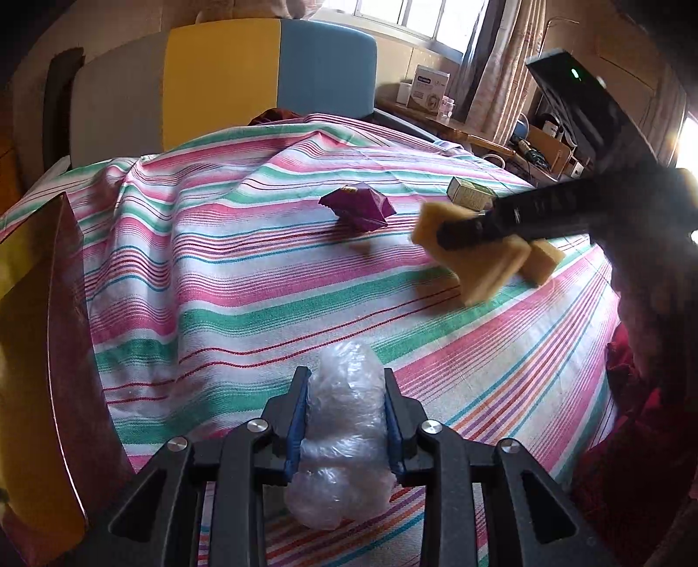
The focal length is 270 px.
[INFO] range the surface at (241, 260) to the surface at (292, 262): 35 millimetres
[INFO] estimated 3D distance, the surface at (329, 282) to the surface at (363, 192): 85 millimetres
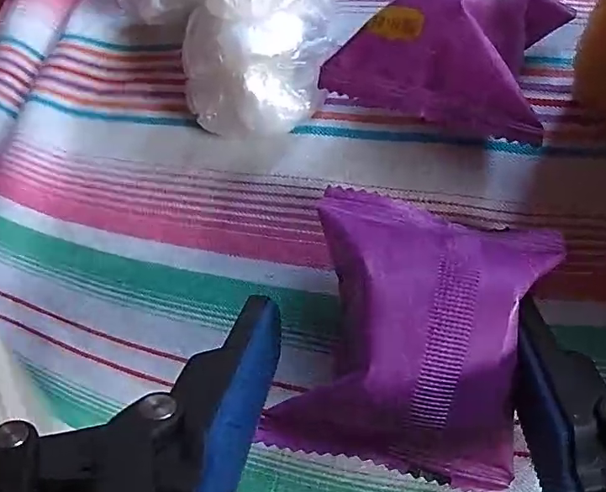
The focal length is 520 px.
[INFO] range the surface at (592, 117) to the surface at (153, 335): 137 millimetres
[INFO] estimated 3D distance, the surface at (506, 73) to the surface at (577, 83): 29 millimetres
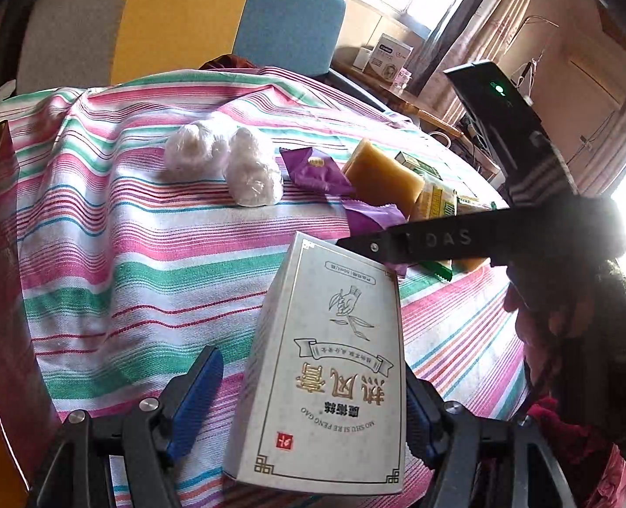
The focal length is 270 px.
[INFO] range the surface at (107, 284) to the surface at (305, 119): 336 millimetres
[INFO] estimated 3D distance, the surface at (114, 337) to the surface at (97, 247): 67 millimetres
